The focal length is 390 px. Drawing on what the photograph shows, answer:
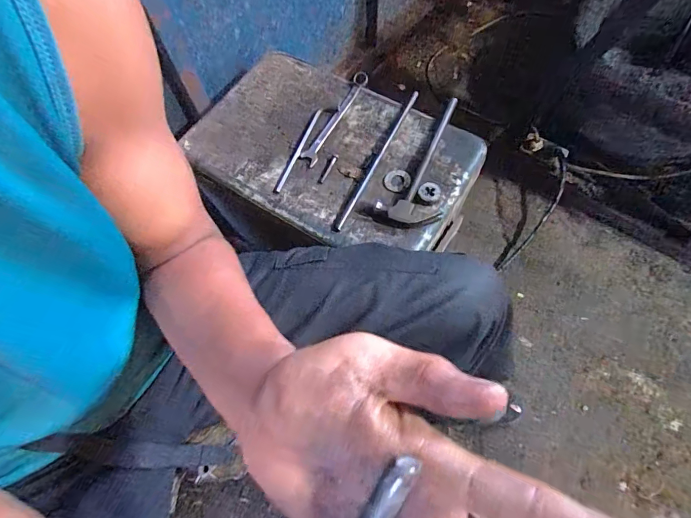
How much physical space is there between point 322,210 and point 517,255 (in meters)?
0.58

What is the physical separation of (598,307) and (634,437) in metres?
0.29

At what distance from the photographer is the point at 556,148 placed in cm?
104.2

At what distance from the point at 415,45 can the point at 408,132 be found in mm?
816

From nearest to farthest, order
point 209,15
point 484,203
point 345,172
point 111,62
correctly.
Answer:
point 111,62 < point 345,172 < point 209,15 < point 484,203

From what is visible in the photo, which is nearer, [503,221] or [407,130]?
[407,130]

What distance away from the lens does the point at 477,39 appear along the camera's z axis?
133.1 cm

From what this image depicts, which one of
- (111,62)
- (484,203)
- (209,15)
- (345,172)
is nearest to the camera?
(111,62)

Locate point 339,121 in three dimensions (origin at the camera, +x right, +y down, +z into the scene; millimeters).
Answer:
(-12, -255, 719)

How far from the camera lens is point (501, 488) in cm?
15.0

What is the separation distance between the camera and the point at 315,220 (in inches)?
24.87

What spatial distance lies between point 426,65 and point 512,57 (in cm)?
27.9

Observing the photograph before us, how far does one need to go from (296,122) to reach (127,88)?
54.1cm

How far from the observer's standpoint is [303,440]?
173 millimetres

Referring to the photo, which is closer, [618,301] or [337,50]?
[618,301]

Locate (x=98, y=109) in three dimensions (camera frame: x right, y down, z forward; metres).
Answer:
(-0.135, -0.082, 0.213)

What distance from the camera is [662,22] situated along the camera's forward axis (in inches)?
42.15

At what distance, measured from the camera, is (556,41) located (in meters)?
1.21

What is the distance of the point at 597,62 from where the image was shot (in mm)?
1131

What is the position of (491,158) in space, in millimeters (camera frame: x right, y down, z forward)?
(438, -302, 1158)

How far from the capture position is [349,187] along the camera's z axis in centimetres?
66.3
